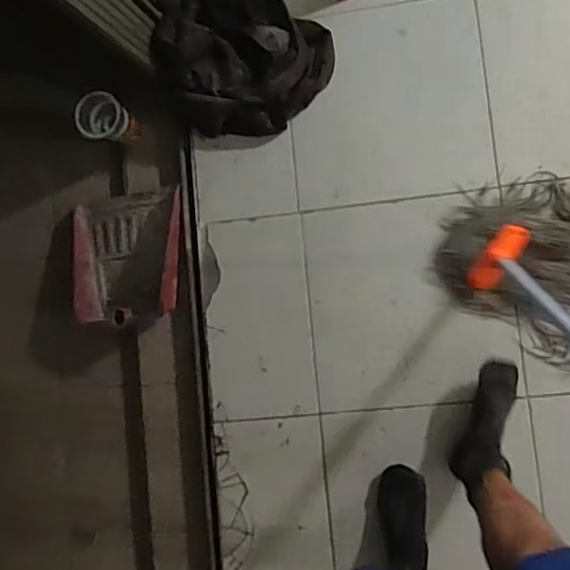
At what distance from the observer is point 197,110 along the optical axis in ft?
4.01

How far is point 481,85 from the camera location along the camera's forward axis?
111.6 centimetres

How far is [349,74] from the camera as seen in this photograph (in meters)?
1.18

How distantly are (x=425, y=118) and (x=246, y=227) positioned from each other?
1.430 ft

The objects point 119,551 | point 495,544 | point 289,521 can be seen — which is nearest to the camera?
point 495,544

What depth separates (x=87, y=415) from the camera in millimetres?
1429

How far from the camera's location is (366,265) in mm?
1188

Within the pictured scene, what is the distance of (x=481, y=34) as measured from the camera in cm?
110.8

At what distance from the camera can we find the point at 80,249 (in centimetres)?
140.9

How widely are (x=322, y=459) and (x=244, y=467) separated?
16.5 cm

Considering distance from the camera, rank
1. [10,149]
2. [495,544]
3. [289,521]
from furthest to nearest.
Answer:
[10,149]
[289,521]
[495,544]

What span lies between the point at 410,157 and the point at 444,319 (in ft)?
1.09

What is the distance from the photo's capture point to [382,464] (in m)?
1.18

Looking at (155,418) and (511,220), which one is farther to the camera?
(155,418)

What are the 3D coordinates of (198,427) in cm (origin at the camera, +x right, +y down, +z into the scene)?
(-17.3, 29.1, 129.2)

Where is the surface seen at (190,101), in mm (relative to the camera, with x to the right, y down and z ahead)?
(-188, -376, 1207)

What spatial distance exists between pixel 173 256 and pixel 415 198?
52.7cm

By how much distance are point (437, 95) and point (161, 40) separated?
0.56m

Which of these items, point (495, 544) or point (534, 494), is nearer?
point (495, 544)

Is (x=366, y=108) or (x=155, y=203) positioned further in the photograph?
(x=155, y=203)

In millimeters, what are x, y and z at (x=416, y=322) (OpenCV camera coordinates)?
(264, 73, 1160)

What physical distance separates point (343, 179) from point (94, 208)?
584 mm

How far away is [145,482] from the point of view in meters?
1.36
